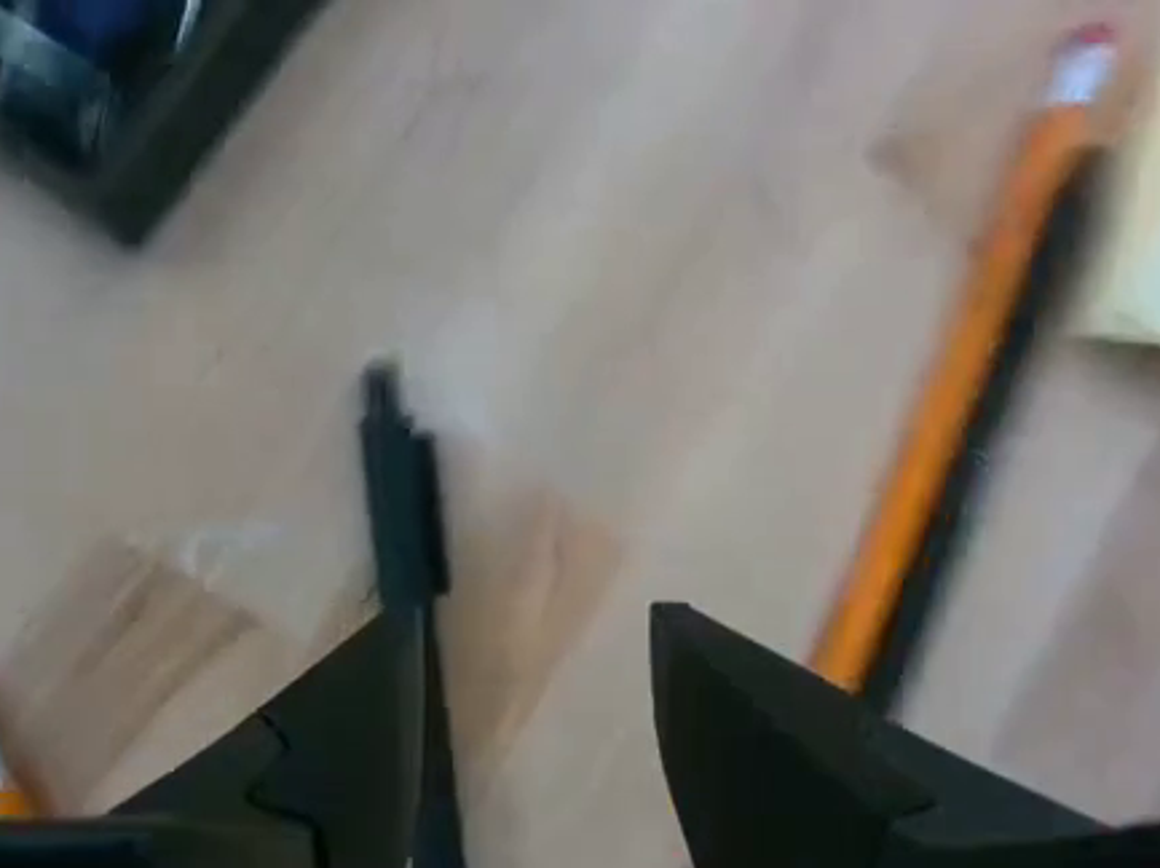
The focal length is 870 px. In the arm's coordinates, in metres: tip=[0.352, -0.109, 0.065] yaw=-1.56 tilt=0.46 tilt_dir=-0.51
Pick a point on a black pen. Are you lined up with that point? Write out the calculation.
Black pen: at (400, 510)
Going straight down, the gripper lands at: (442, 605)
Offset right in the image ≈ -0.010 m
Offset up in the image ≈ 0.018 m
Image right, in the arm's axes = (cos(yaw), sin(yaw)) = (cos(-1.56), sin(-1.56)) = (0.011, -1.000)
Image up, in the arm's axes = (-sin(yaw), cos(yaw)) = (1.000, 0.011)
Move = offset right × image right + offset up × image up = -0.010 × (0.011, -1.000) + 0.018 × (1.000, 0.011) = (0.018, 0.010) m
Target = tip + move = (0.352, -0.109) + (0.018, 0.010) = (0.370, -0.099) m
Distance to move = √(0.018² + 0.010²) = 0.021 m
Lined up (within 0.02 m)? 0.021 ≥ 0.02, so no
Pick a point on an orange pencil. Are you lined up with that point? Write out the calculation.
Orange pencil: at (936, 456)
Going straight down, the gripper lands at: (442, 605)
Offset right in the image ≈ 0.103 m
Offset up in the image ≈ 0.030 m
Image right, in the arm's axes = (cos(yaw), sin(yaw)) = (cos(-1.56), sin(-1.56)) = (0.011, -1.000)
Image up, in the arm's axes = (-sin(yaw), cos(yaw)) = (1.000, 0.011)
Move = offset right × image right + offset up × image up = 0.103 × (0.011, -1.000) + 0.030 × (1.000, 0.011) = (0.031, -0.103) m
Target = tip + move = (0.352, -0.109) + (0.031, -0.103) = (0.383, -0.212) m
Distance to move = √(0.031² + (-0.103)²) = 0.108 m
Lined up (within 0.02 m)? 0.108 ≥ 0.02, so no
